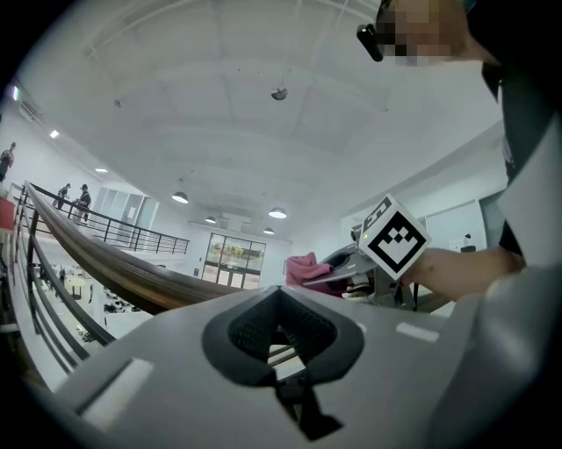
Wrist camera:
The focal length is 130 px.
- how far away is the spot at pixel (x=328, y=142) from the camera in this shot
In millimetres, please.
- Roughly 2443 mm.
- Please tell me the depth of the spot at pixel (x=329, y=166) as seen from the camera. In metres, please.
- Roughly 3.093 m.
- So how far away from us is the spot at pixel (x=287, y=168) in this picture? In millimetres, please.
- Roughly 3447 mm.
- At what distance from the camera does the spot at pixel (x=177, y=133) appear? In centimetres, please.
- Roughly 241.2 cm.
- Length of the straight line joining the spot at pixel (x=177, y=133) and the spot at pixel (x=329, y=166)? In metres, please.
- Roughly 3.896 m.
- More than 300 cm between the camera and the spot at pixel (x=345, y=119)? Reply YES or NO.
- NO.
